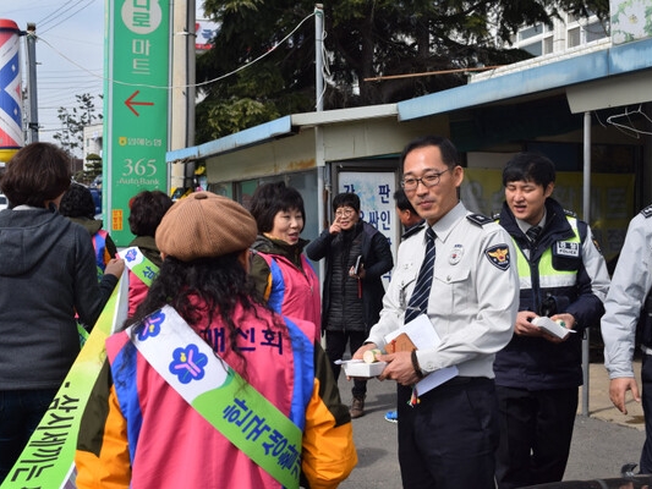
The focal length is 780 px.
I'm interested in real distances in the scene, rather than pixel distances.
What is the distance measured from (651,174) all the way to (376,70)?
37.3 feet

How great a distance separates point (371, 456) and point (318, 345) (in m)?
3.66

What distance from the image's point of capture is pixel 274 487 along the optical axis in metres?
2.08

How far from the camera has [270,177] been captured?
11.9 meters

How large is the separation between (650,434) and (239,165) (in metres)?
10.8

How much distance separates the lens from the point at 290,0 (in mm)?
18867

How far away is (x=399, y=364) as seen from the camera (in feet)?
9.01

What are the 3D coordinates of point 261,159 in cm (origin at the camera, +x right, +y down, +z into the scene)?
(-102, -134, 1225)

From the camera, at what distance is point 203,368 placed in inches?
79.3

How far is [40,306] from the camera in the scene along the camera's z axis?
332 cm

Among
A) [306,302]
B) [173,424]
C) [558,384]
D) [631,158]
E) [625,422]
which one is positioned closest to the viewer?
[173,424]

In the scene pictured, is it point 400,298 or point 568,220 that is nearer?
point 400,298

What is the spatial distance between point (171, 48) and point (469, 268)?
12898 millimetres

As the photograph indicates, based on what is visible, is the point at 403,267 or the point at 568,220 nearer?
the point at 403,267

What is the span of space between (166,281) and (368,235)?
181 inches

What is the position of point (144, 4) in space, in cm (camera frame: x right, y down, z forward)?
(-332, -440, 1425)

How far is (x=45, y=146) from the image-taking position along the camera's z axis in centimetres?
343

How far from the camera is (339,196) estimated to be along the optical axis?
656 centimetres

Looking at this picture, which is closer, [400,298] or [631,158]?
[400,298]

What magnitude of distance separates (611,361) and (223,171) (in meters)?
11.7

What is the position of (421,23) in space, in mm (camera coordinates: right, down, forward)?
(2453, -5678, 20073)

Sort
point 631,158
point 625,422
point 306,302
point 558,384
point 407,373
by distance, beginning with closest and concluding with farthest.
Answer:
1. point 407,373
2. point 558,384
3. point 306,302
4. point 625,422
5. point 631,158

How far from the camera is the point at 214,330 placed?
205 centimetres
